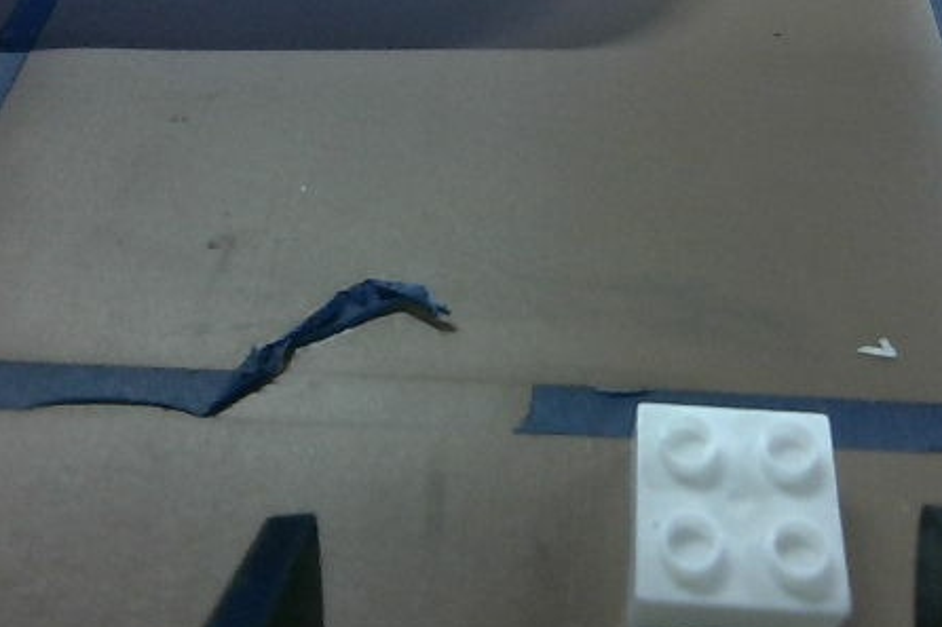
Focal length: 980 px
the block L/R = right
